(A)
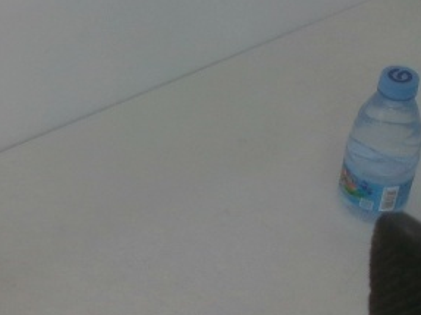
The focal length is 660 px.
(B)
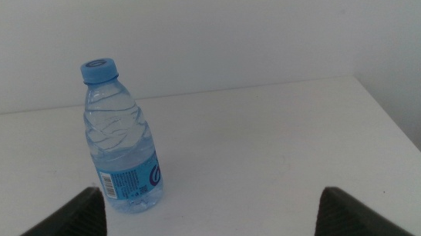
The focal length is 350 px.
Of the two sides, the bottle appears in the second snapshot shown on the left.
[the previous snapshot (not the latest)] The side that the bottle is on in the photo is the right.
